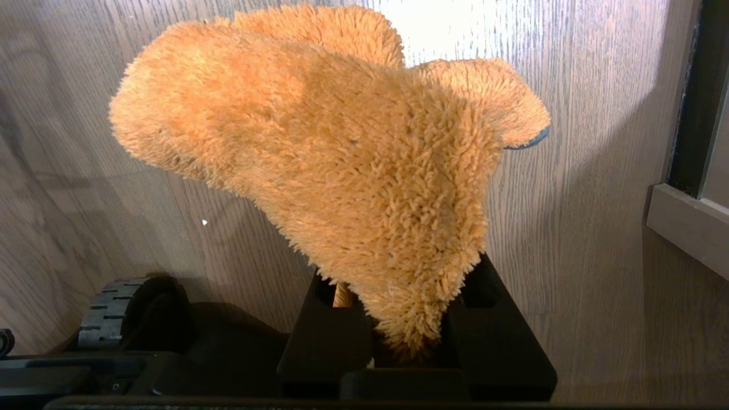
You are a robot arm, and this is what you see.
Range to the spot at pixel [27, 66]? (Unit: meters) The camera is 0.393 meters from the spot at pixel [27, 66].
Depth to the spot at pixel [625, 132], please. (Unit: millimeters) It's 429 millimeters away.
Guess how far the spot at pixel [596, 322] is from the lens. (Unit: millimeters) I'd estimate 542 millimeters.
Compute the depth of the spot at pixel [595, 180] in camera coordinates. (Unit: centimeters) 45.2 centimeters or so.
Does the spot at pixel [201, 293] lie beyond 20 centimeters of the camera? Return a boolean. True
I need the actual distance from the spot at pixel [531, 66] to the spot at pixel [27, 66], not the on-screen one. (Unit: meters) About 0.542 meters, straight-line.
